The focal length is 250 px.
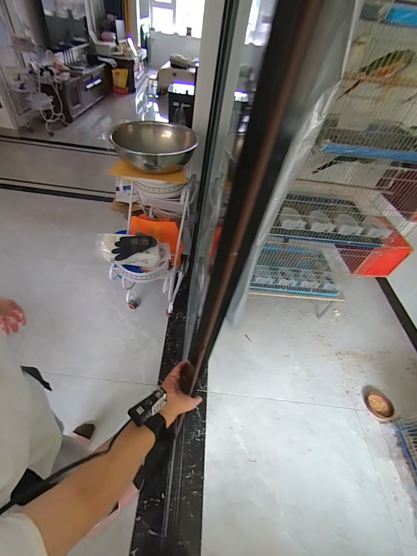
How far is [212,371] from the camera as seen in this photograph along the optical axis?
1.385m

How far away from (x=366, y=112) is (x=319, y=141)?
1.126 ft

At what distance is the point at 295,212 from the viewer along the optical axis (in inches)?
43.71

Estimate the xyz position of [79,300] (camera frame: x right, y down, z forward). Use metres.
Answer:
(-0.844, 0.146, 1.534)

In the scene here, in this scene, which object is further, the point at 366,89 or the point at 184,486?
the point at 184,486

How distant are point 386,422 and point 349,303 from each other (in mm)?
761

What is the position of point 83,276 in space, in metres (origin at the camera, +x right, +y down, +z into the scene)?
(-0.887, -0.011, 1.653)

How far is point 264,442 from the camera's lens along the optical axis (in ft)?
3.985

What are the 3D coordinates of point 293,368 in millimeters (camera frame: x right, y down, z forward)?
(491, 531, 1492)

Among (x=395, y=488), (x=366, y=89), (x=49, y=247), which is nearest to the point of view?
(x=366, y=89)

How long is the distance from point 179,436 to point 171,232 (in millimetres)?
1002

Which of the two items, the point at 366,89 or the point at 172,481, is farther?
the point at 172,481

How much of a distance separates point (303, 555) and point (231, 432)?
1.593 feet

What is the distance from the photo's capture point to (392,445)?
52.06 inches

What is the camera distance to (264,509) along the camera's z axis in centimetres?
104.3

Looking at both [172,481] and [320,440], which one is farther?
[320,440]

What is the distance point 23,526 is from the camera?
20.6 centimetres

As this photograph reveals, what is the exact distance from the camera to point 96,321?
1.455 meters

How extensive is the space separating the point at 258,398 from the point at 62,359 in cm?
107.5

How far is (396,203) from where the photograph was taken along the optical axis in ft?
3.663

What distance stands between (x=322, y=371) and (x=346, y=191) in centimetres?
109.4

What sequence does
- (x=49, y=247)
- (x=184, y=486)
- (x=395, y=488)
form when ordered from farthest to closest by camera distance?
(x=49, y=247) → (x=395, y=488) → (x=184, y=486)

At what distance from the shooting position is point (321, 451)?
1228 millimetres
